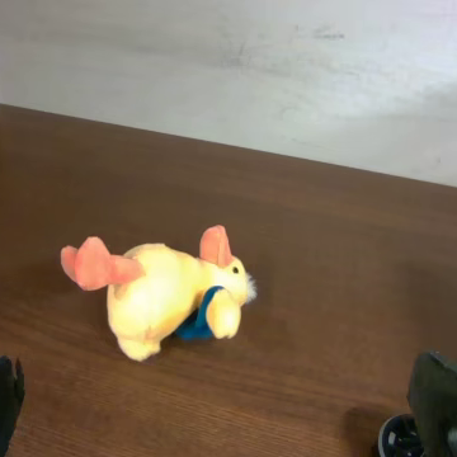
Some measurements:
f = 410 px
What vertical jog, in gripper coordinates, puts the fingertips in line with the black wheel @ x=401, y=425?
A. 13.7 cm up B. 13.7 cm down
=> B. 13.7 cm down
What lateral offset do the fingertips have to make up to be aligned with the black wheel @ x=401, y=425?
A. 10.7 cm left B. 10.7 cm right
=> B. 10.7 cm right
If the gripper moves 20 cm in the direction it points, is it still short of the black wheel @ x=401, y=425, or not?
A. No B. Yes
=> A. No
